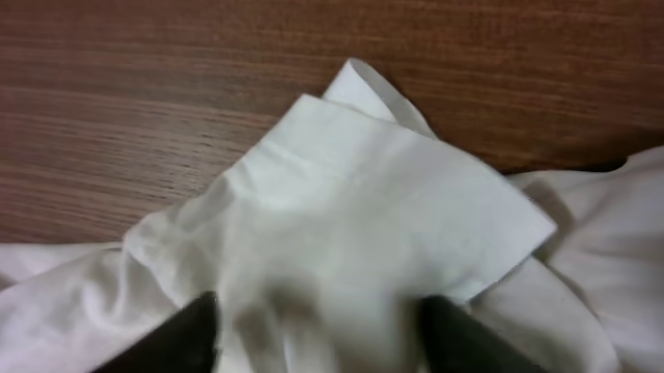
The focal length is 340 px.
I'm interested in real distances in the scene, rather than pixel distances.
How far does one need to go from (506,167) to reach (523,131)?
0.01m

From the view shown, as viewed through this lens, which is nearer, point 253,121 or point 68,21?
point 253,121

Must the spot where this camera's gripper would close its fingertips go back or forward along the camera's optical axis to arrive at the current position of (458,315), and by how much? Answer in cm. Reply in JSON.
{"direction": "back", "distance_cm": 1.8}

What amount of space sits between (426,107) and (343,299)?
0.07m

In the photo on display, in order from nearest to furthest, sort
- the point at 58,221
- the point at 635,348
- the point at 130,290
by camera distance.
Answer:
the point at 635,348 → the point at 130,290 → the point at 58,221

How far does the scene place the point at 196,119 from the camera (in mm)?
139

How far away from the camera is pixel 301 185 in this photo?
0.12 metres

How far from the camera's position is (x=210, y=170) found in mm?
136

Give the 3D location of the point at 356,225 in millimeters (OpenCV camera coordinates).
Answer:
(9, 14, 114)

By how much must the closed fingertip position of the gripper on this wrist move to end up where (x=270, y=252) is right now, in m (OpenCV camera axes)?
(-0.021, -0.011, 0.025)

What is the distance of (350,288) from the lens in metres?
0.11

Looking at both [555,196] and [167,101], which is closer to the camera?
[555,196]

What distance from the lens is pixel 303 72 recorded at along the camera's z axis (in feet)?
0.42

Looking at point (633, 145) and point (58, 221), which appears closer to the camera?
point (633, 145)

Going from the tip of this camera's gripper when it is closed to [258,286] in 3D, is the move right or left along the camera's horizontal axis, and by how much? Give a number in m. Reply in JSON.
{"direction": "left", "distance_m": 0.024}

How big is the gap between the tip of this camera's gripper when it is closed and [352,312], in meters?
0.02

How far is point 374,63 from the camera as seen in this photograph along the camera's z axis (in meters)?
0.12

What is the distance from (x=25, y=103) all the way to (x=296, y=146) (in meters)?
0.14

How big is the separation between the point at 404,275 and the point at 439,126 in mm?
52

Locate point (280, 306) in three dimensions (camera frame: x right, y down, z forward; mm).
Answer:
(-16, 41, 114)

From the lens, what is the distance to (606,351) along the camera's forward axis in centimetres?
9.3

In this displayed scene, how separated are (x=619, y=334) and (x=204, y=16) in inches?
7.13

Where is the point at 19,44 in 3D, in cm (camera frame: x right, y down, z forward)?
(-15.0, -6.8, 16.2)

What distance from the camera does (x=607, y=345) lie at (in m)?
0.09

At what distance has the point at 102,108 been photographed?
15.0 centimetres

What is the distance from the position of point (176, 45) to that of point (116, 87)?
34mm

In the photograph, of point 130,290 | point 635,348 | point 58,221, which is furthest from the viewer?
point 58,221
